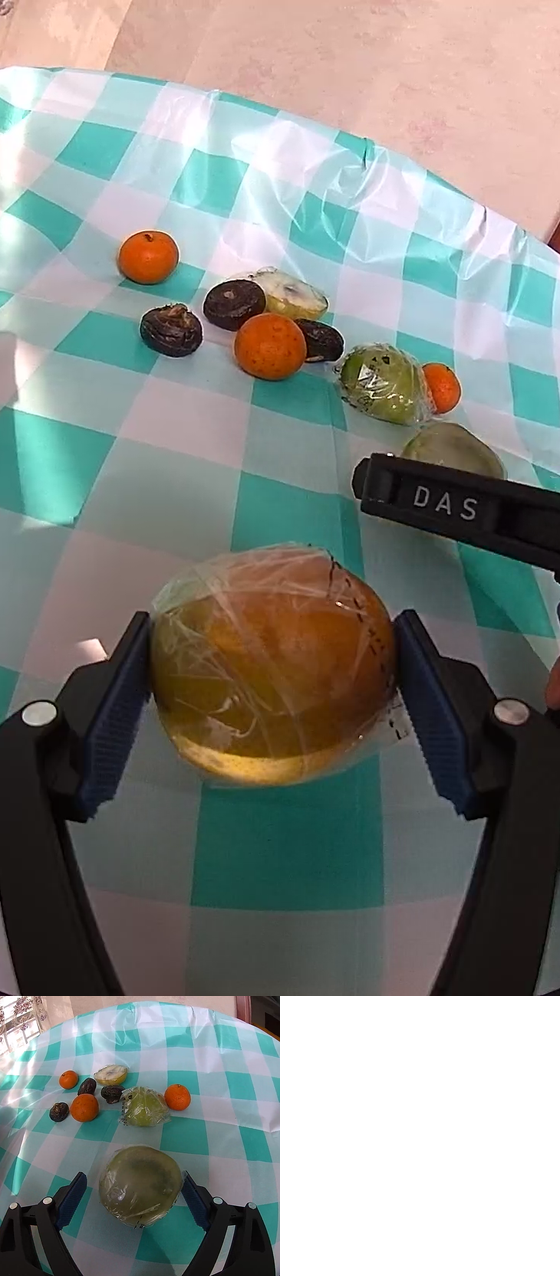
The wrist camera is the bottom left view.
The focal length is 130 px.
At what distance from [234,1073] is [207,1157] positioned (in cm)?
18.1

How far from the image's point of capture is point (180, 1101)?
0.529 feet

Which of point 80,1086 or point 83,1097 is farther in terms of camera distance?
point 80,1086

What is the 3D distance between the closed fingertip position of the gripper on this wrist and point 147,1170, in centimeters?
4.8

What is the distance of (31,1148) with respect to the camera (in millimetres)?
161

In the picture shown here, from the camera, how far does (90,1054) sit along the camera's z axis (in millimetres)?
256

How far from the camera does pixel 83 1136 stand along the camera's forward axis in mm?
166

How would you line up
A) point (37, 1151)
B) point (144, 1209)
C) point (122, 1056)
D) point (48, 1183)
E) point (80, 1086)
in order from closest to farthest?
point (144, 1209) < point (48, 1183) < point (37, 1151) < point (80, 1086) < point (122, 1056)

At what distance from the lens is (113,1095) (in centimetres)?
18.4

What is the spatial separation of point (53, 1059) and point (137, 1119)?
0.327m

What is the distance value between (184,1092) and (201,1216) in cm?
14.5

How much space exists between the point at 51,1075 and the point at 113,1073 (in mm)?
190

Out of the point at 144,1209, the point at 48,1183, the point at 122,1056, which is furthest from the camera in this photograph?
the point at 122,1056

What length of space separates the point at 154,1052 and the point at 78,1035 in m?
0.197

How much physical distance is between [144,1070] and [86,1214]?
0.256 metres

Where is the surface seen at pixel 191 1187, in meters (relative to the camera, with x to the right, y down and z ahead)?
(0.038, 0.037, 0.086)

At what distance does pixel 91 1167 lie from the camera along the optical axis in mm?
135

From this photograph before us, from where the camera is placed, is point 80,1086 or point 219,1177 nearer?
point 219,1177

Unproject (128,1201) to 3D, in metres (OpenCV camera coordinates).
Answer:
(-0.007, 0.040, 0.075)

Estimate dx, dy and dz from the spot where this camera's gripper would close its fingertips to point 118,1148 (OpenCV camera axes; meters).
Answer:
(-0.018, -0.025, 0.021)

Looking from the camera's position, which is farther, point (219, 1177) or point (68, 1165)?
point (68, 1165)

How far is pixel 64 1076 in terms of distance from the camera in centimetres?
23.4

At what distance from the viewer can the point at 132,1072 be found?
0.818ft

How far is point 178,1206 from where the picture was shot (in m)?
0.104

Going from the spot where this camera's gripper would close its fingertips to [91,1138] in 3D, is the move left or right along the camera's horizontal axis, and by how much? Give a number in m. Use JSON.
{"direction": "left", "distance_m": 0.056}

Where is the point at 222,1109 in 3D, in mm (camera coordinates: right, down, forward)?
(128, -42, 174)

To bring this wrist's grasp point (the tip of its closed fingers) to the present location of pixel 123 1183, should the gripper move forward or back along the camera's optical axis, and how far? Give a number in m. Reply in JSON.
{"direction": "back", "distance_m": 0.048}
